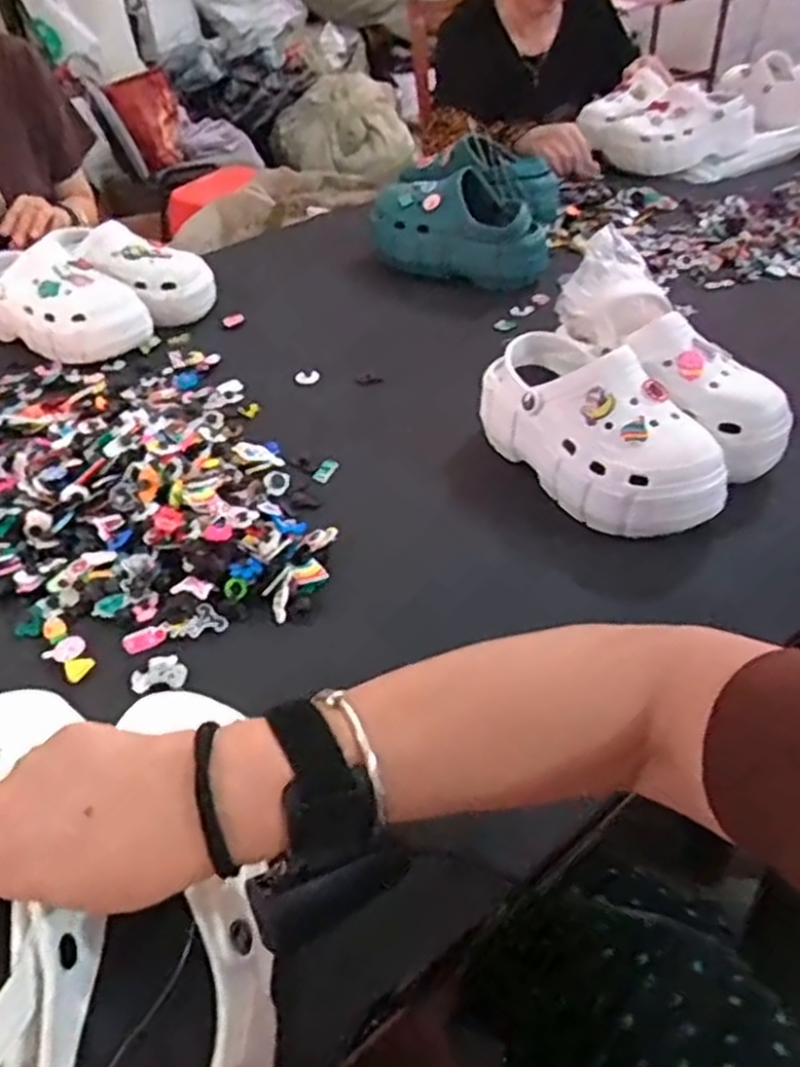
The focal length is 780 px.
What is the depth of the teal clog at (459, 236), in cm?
109.4
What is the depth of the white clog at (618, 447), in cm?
70.0
